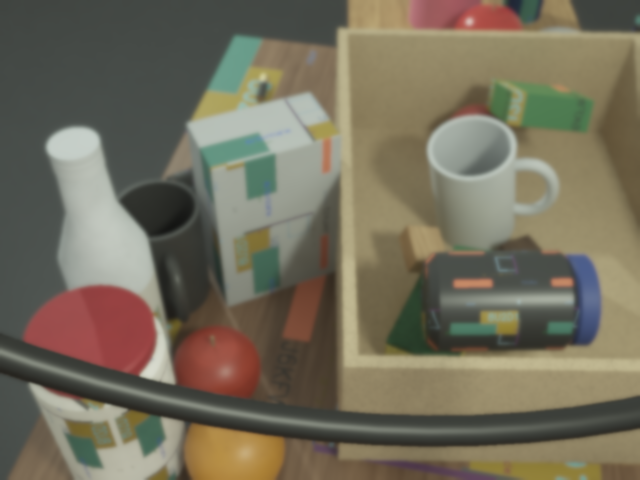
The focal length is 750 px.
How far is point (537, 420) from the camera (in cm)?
24.3
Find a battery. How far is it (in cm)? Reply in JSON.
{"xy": [262, 88], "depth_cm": 86.4}
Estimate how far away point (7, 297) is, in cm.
148.1
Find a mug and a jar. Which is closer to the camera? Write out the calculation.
Mug: pixel (176, 249), depth ≈ 58.8 cm
Jar: pixel (509, 301), depth ≈ 50.0 cm
Compare the depths: 50.0 < 58.8
Closer: jar
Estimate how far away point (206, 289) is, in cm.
65.3
